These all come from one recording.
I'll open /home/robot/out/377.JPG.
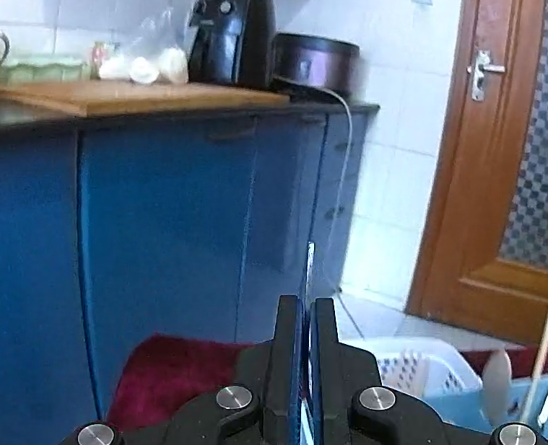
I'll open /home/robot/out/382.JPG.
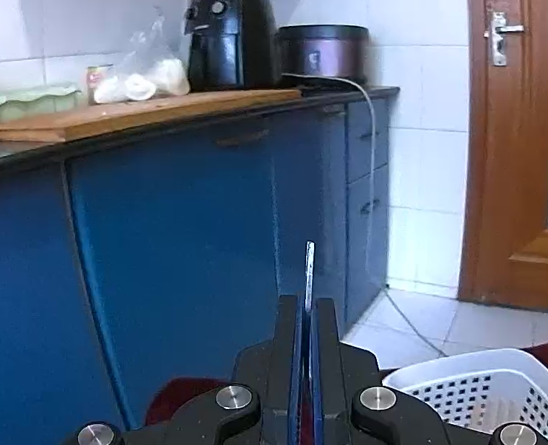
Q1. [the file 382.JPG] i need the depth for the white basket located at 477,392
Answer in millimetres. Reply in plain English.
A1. The white basket located at 477,392 sits about 303 mm away.

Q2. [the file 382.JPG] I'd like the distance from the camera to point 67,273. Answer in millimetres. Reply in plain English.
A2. I'd say 541 mm.

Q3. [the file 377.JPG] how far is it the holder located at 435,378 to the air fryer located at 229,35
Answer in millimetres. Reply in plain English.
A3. Around 1001 mm.

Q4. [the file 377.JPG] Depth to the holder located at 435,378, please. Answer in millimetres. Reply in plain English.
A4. 392 mm from the camera.

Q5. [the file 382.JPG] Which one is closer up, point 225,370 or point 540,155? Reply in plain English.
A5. Point 225,370 is nearer the lens.

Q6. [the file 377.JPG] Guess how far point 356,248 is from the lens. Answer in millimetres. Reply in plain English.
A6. Maybe 1779 mm.

